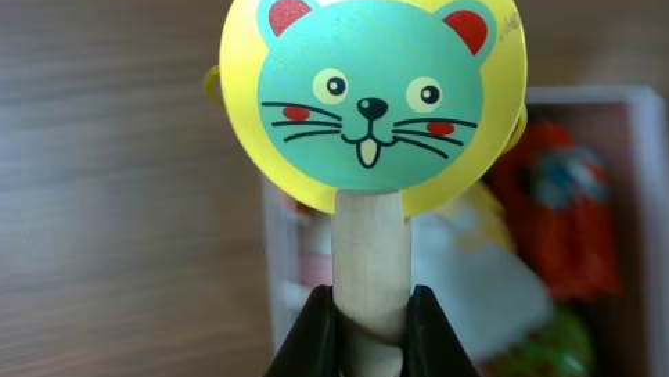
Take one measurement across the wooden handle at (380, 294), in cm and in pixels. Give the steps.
True size ~ 1.4 cm
Opposite edges: (334, 294), (409, 294)
Size in pixels = 409 - 334 = 75 px
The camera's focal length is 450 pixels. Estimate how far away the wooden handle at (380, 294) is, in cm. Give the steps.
Depth = focal length * true size / size in pixels = 450 * 1.4 / 75 = 8.4 cm
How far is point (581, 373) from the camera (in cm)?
24.2
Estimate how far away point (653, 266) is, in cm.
22.9
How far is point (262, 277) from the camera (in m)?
0.26
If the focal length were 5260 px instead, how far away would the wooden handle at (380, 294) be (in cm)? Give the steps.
Depth = focal length * true size / size in pixels = 5260 * 1.4 / 75 = 98.2 cm
